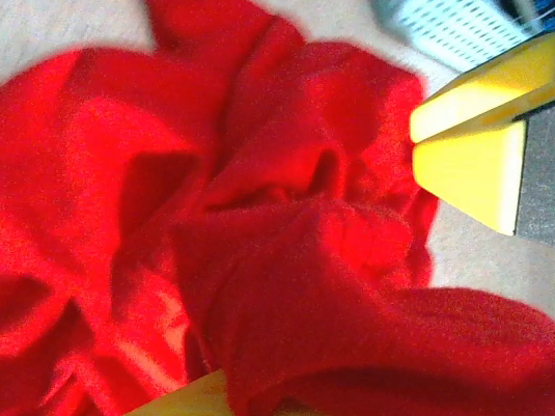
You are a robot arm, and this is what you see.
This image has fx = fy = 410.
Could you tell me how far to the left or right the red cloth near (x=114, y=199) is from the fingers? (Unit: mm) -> 56 mm left, more or less.
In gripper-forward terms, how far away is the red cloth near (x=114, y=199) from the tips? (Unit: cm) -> The red cloth near (x=114, y=199) is 8.6 cm ahead.
